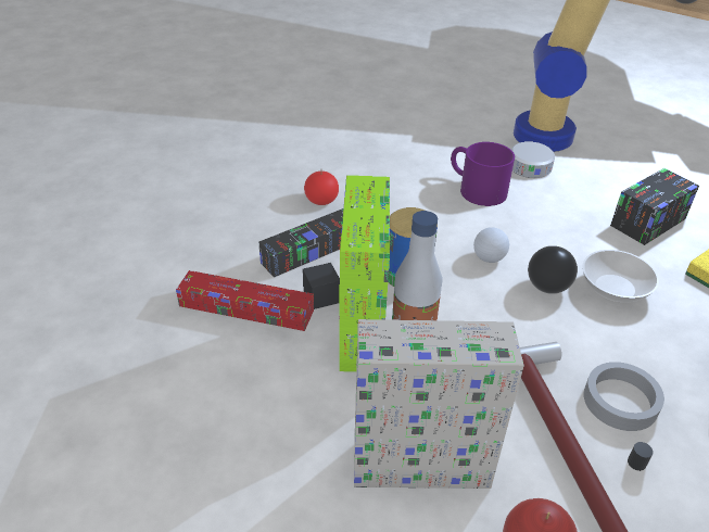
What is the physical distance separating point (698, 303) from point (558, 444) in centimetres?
39.3

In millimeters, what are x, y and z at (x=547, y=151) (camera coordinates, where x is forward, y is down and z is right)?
(1327, -220, 371)

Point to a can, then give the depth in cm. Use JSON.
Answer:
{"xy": [532, 160], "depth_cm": 130.1}

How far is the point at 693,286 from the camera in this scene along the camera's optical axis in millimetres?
1085

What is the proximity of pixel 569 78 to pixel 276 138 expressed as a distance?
58.0 centimetres

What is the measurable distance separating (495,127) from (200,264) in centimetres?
71.6

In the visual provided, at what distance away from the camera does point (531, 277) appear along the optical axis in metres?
1.044

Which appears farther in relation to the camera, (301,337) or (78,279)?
(78,279)

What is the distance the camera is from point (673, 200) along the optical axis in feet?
3.741

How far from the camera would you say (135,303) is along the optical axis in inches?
40.56

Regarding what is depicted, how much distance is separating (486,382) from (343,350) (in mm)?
271

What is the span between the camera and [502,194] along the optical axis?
48.70 inches

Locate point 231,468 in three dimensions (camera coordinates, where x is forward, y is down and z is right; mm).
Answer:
(815, 240, -145)

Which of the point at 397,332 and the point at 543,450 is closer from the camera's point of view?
the point at 397,332

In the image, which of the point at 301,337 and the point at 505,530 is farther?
the point at 301,337

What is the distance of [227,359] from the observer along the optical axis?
947 millimetres

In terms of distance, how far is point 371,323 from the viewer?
2.303ft

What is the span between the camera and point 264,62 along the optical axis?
1.691 meters
